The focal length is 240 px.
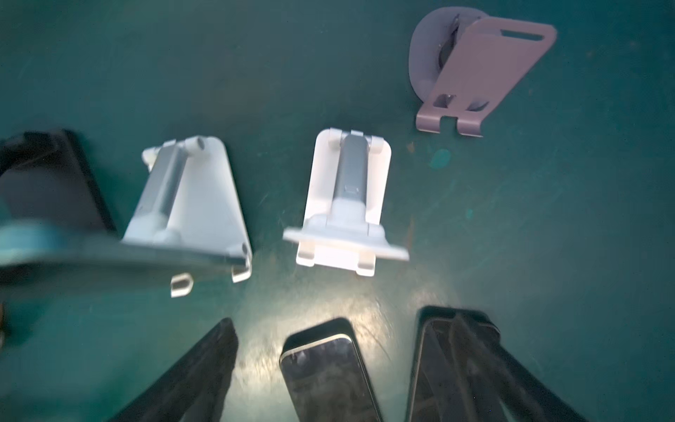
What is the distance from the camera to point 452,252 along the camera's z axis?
0.714ft

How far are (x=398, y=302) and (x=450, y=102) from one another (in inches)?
6.64

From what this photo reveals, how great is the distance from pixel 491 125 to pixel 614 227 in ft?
0.481

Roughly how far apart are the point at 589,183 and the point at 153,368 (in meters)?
0.433

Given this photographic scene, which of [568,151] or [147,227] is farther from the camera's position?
[568,151]

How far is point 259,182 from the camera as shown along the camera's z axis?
211mm

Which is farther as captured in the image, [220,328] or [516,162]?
[516,162]

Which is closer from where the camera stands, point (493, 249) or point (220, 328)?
point (220, 328)

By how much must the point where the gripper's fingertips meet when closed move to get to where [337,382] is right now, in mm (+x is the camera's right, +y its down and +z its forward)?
(0, 108, 129)

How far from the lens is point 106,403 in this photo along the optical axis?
223 millimetres

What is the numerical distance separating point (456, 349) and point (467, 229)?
0.477ft

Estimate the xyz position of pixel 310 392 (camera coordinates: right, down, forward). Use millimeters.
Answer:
(-25, 167, 224)

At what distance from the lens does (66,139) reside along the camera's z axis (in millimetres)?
200

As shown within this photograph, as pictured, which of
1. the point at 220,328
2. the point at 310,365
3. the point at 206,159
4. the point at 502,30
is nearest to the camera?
the point at 220,328

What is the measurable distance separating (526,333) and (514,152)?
160 mm

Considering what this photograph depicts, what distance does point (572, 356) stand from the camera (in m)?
0.226

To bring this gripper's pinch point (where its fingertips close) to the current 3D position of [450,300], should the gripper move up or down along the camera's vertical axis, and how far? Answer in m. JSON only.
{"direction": "down", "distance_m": 0.034}

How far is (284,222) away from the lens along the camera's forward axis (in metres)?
0.214

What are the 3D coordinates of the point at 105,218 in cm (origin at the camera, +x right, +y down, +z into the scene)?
(-20.4, 1.3, 20.9)

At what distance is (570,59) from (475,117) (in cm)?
9.9

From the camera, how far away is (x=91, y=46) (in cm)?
20.1

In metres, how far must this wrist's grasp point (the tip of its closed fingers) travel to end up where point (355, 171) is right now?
0.094

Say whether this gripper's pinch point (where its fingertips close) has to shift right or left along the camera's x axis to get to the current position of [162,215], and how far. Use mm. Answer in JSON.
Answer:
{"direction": "left", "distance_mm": 110}

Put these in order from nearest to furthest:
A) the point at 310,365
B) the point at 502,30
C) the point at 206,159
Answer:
the point at 502,30, the point at 206,159, the point at 310,365

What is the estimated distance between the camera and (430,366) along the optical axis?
22.1 centimetres

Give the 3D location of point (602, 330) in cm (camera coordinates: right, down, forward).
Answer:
(25.2, 11.3, 22.5)

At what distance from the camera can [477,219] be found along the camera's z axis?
0.216 m
